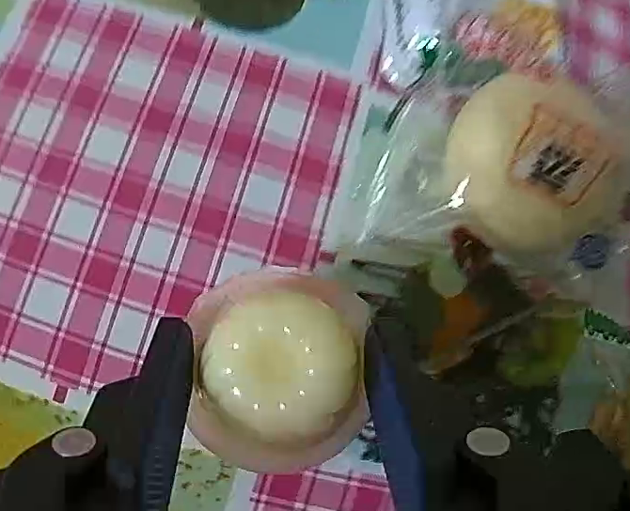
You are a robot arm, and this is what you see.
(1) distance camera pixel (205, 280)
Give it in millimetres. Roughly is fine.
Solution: ~172 mm
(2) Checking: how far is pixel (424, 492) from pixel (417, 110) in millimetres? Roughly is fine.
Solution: ~143 mm
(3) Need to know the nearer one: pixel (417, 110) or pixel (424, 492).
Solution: pixel (424, 492)
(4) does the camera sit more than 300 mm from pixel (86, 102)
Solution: no
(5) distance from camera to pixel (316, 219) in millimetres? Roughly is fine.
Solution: ~183 mm
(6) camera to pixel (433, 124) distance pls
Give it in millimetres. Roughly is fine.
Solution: ~196 mm
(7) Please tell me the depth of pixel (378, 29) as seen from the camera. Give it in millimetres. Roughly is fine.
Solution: ~199 mm
